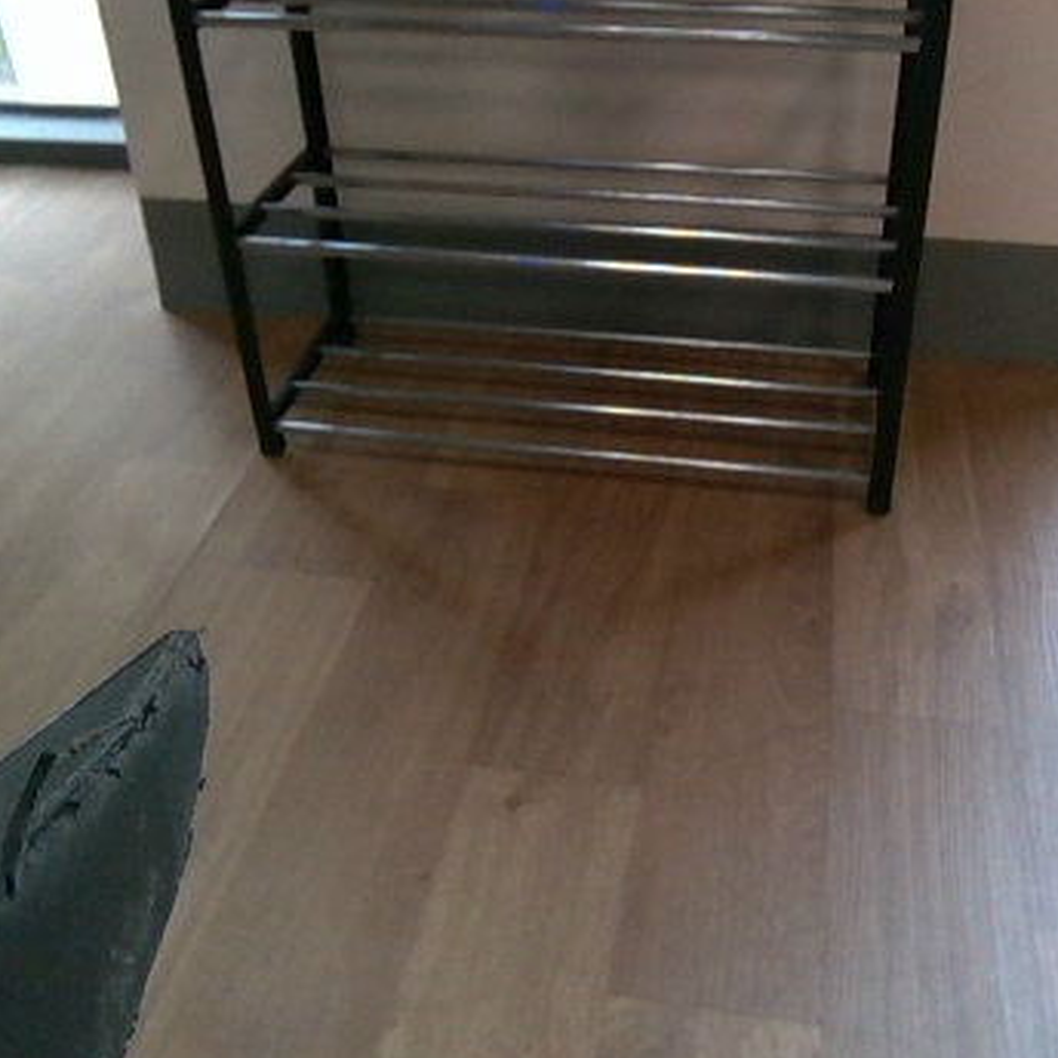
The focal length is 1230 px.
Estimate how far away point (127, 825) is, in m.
0.083
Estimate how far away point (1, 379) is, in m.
1.107
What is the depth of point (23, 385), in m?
1.097
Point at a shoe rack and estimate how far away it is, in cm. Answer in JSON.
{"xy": [715, 401], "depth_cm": 108.7}
